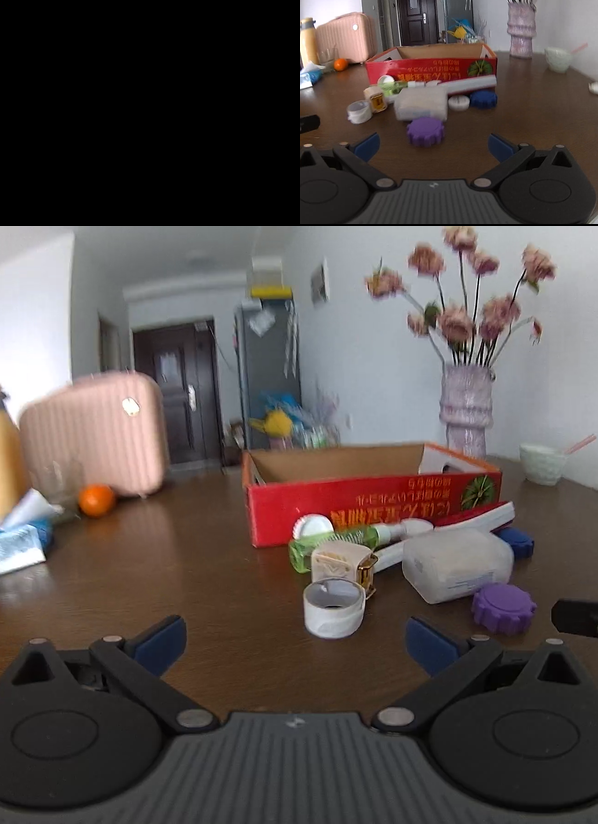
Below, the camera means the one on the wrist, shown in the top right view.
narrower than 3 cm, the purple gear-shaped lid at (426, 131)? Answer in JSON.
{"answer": false}
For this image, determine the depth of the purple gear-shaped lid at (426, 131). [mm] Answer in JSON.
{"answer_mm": 219}
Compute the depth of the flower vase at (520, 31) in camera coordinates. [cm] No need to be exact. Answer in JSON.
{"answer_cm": 58}
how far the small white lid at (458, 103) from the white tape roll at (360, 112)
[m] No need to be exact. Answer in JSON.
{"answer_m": 0.17}
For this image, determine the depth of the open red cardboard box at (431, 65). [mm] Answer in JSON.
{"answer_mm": 374}
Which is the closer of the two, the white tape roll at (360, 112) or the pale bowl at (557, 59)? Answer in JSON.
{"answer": "white tape roll"}
